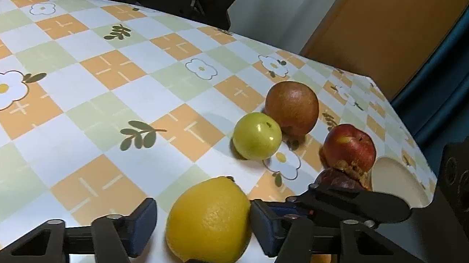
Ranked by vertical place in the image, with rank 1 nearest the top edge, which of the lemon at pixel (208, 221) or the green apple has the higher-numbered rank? The lemon
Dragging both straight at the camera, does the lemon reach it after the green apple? No
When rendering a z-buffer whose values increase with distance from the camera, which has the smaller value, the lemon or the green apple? The lemon
